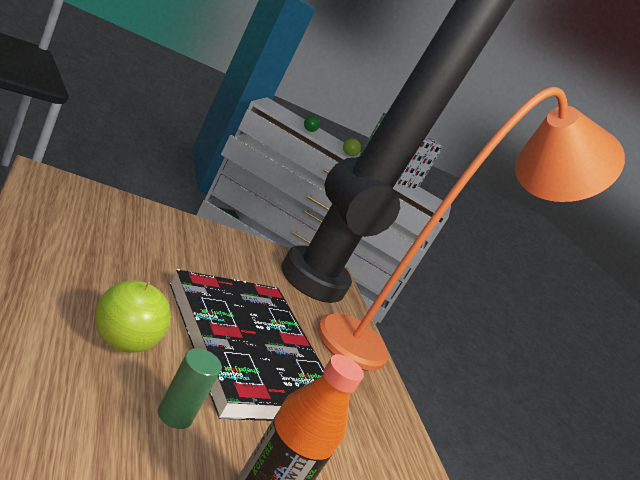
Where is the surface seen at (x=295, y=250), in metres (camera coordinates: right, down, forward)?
(-0.040, 0.017, 1.037)

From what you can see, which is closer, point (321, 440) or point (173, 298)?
point (321, 440)

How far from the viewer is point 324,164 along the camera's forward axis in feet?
8.184

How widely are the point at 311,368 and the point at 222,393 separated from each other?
14.5 cm

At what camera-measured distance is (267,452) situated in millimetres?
532

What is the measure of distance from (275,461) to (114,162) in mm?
2482

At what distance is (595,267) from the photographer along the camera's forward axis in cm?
572.5

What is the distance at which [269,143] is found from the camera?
8.279ft

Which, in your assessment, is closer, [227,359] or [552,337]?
[227,359]

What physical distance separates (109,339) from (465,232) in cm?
414.9

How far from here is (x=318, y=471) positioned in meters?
0.535

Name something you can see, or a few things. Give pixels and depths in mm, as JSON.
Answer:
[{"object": "cylinder", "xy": [189, 388], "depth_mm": 610}]

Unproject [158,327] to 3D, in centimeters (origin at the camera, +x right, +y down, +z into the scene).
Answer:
(-16.8, 9.1, 66.8)

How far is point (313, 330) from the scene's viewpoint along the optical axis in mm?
921

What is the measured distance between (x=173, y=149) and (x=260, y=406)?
2729 millimetres

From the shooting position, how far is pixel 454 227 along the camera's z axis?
180.36 inches

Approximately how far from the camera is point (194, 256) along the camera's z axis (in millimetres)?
937

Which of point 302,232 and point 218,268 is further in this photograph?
point 302,232
